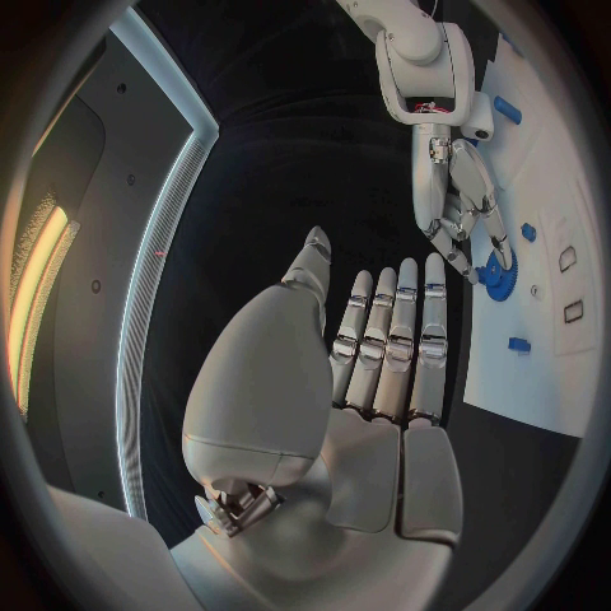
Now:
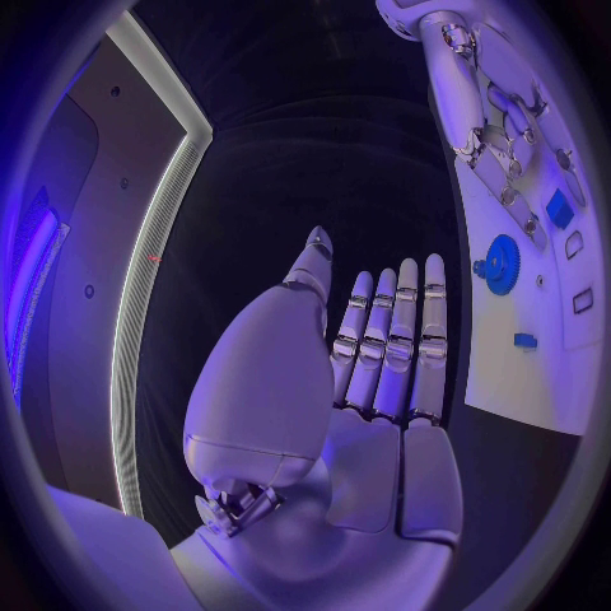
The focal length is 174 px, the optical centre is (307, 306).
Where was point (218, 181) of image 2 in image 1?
[224, 179]
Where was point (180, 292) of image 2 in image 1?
[186, 288]
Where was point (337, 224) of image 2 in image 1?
[343, 224]
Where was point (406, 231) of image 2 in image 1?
[410, 232]
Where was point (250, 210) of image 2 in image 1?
[256, 208]
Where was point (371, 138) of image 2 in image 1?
[376, 138]
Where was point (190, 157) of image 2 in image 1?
[196, 154]
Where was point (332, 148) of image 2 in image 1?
[338, 148]
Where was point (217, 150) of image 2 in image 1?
[223, 148]
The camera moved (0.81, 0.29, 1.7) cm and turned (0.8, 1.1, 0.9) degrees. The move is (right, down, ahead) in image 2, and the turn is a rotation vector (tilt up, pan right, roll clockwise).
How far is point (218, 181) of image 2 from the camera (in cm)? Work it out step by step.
Match in image 1: (224, 179)
Lens distortion: too large to triangulate
Depth by eye ≈ 101.7 cm
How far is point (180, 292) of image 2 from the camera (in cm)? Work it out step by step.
Match in image 1: (186, 288)
Lens distortion: too large to triangulate
Depth by eye ≈ 87.0 cm
